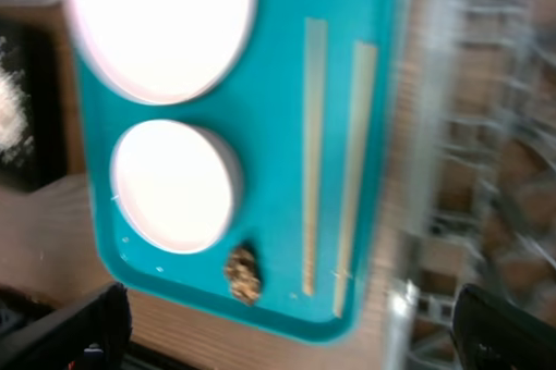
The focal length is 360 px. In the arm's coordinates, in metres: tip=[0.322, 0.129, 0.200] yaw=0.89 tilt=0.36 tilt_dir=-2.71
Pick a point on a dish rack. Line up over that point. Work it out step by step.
Dish rack: at (522, 222)
Where the gripper would land: (375, 152)
Gap right in the image ≈ 0.107 m
Gap up in the image ≈ -0.043 m
Image right, in the arm's axes = (cos(yaw), sin(yaw)) = (cos(0.89), sin(0.89)) = (0.629, 0.777)
Image up, in the arm's axes = (-sin(yaw), cos(yaw)) = (-0.777, 0.629)
Move = gap right × image right + gap up × image up = 0.107 × (0.629, 0.777) + (-0.043) × (-0.777, 0.629) = (0.101, 0.056) m
New position = tip + move = (0.322, 0.129) + (0.101, 0.056) = (0.423, 0.185) m
Distance to move = √(0.101² + 0.056²) = 0.115 m
Already lined up (within 0.02 m)? 0.115 ≥ 0.02, so no
